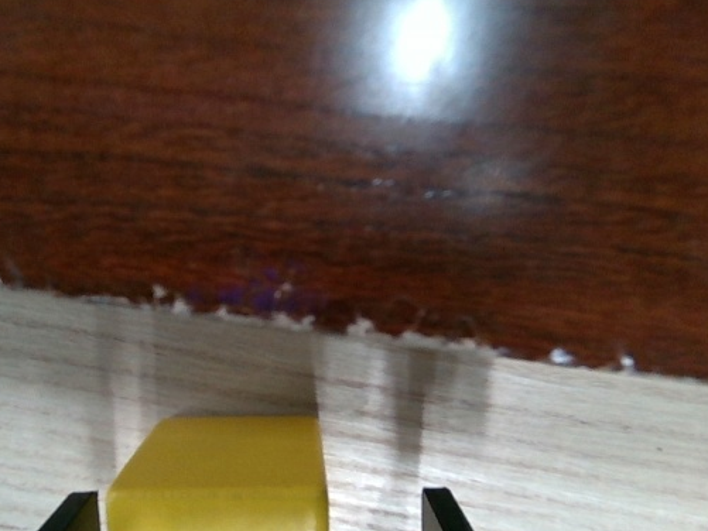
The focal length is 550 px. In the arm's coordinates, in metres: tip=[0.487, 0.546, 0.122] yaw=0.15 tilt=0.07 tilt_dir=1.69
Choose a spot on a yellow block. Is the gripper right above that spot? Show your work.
Yellow block: pixel (216, 506)
Going straight down, the gripper lands at: (261, 499)
Error right in the image ≈ -0.006 m
Error up in the image ≈ 0.018 m
Image right, in the arm's axes = (cos(yaw), sin(yaw)) = (cos(0.15), sin(0.15)) = (0.989, 0.149)
Image up, in the arm's axes = (-sin(yaw), cos(yaw)) = (-0.149, 0.989)
Move = error right · image right + error up · image up = -0.006 · (0.989, 0.149) + 0.018 · (-0.149, 0.989) = (-0.009, 0.017) m
Goal = tip + move = (0.487, 0.546) + (-0.009, 0.017) = (0.478, 0.563) m
Length of the move = √((-0.009)² + 0.017²) = 0.019 m
Lined up (within 0.02 m)? 0.019 < 0.02, so yes
